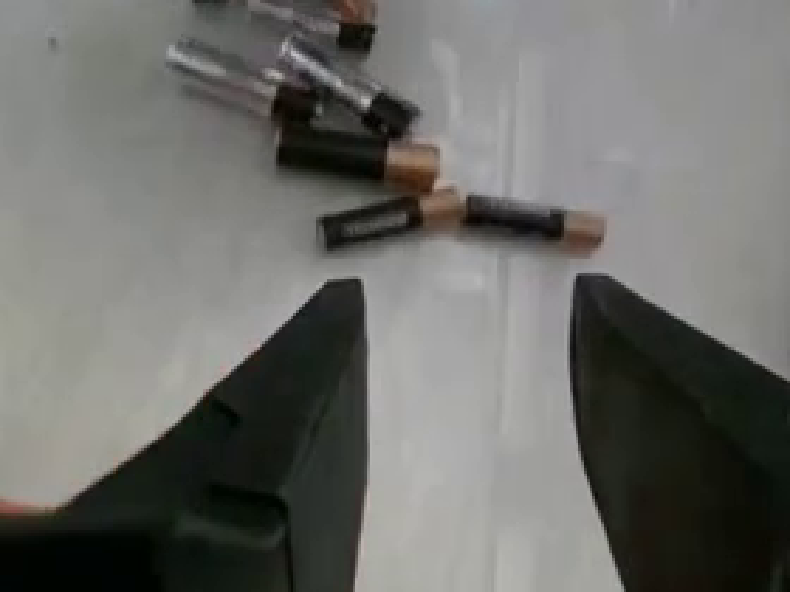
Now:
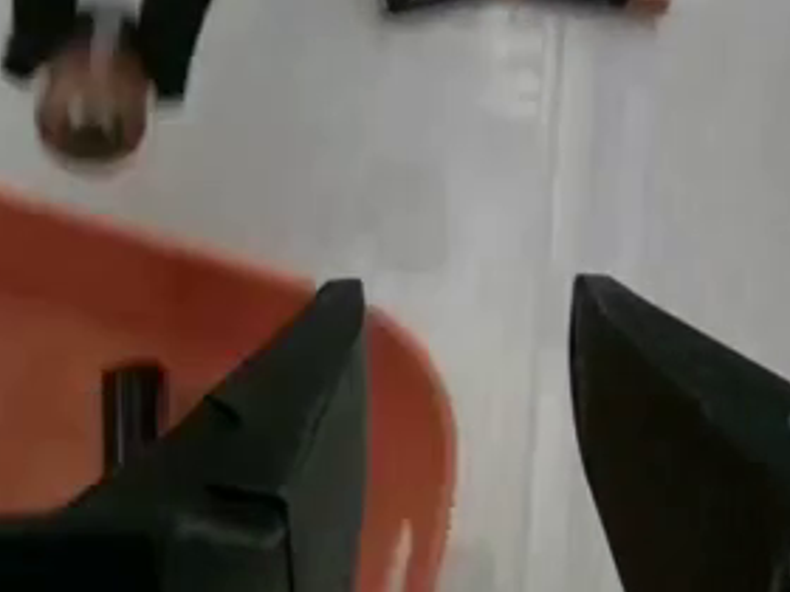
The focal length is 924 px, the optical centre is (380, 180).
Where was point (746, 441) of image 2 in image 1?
on the gripper
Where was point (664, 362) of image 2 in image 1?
on the gripper
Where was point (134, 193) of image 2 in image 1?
[60, 442]
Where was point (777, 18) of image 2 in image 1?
[707, 248]
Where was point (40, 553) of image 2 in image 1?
on the gripper
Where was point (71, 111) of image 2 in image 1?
moved
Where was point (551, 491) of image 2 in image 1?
out of view
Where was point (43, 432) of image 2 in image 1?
out of view
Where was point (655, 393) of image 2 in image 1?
on the gripper
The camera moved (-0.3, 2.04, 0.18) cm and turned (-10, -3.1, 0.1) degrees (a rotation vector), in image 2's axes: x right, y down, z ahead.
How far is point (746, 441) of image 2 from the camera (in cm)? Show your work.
Same point in image 1: it moves with the camera, so can't triangulate
Estimated depth ≈ 6.7 cm
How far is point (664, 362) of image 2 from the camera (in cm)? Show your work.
Same point in image 1: it moves with the camera, so can't triangulate
Estimated depth ≈ 8.2 cm
